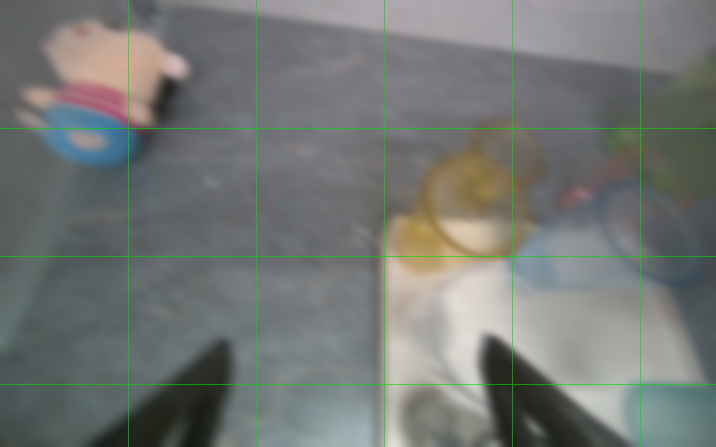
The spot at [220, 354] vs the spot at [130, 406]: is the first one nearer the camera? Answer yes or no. yes
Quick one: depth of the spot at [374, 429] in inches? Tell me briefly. About 10.0 inches from the camera.
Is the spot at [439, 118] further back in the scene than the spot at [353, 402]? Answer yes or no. yes
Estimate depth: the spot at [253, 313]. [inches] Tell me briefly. It's about 11.1 inches away.
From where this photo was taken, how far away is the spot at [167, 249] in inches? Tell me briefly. Its depth is about 11.6 inches.
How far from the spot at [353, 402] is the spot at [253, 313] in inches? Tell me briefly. About 5.5 inches apart.
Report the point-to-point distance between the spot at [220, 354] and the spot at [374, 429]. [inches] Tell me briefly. Somewhere around 9.4 inches.
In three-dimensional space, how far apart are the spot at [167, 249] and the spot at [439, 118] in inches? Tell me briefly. Straight line: 16.6 inches.
